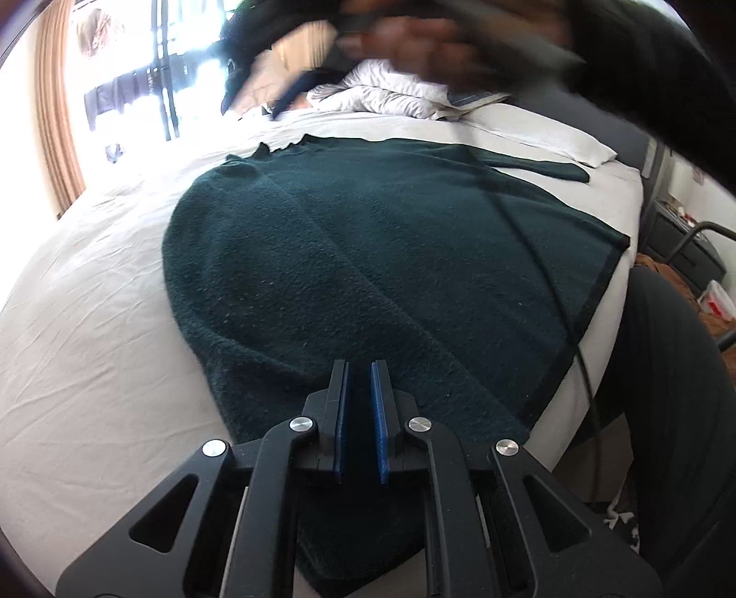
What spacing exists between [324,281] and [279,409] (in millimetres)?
90

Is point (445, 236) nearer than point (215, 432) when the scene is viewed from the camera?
No

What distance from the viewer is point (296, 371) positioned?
0.452 ft

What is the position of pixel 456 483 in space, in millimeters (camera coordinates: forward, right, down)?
(55, 23, 46)

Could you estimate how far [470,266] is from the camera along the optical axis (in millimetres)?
216

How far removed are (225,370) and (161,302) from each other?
117mm

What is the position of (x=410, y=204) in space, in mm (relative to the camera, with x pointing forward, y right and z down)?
(285, 52, -96)

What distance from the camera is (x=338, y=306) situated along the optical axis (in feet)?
0.56

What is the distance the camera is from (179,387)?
0.456ft

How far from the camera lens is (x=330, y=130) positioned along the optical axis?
76.0cm

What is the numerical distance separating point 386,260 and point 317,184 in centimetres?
17.3

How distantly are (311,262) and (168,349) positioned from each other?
120 millimetres

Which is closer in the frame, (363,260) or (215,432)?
(215,432)

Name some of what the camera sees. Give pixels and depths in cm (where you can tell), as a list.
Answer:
- white sheet [92,331]
- dark green sweater [368,257]: 22.0 cm
- pillow [547,133]

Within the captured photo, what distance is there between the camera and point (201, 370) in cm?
14.9

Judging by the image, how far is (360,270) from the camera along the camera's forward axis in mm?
209

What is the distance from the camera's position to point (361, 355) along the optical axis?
5.80 inches

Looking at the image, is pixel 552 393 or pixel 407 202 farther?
pixel 407 202
